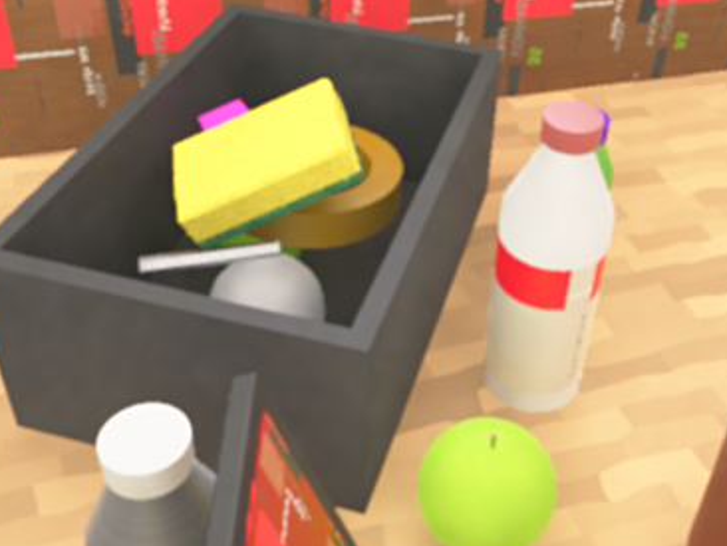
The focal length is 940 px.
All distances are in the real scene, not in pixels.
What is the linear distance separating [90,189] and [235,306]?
14.7 cm

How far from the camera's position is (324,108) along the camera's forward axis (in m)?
0.524

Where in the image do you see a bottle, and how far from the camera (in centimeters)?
[549, 265], 47.5 centimeters

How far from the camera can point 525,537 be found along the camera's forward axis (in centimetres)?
44.4

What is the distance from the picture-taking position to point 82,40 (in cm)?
81.4

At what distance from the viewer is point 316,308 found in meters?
0.546

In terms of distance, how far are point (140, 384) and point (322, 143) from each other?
0.504 ft

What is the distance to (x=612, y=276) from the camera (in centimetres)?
63.8

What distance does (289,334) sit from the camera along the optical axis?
1.401ft

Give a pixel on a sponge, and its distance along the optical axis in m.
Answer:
[265, 165], 0.514 m

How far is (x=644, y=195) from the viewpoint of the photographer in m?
0.709

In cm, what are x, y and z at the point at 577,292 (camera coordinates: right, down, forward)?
(11.2, 1.1, 48.8)

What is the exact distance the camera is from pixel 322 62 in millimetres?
673

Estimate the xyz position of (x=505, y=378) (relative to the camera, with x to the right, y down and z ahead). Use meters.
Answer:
(0.082, 0.060, 0.540)

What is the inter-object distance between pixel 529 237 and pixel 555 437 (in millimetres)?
131
